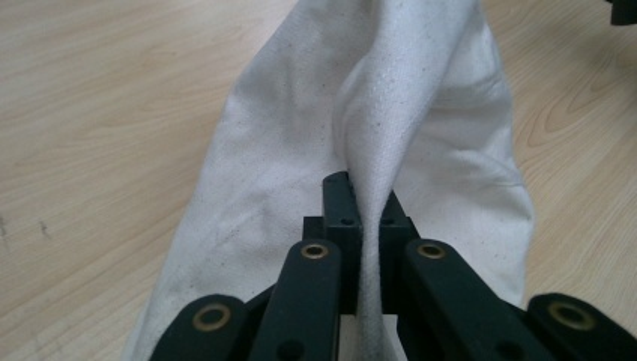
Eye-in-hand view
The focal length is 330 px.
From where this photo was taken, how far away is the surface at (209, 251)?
20 cm
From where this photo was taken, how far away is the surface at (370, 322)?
8 cm
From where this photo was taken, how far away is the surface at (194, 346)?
5 cm
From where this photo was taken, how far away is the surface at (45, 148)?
24 cm
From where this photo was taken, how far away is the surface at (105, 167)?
24 cm
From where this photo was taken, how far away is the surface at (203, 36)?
32 cm
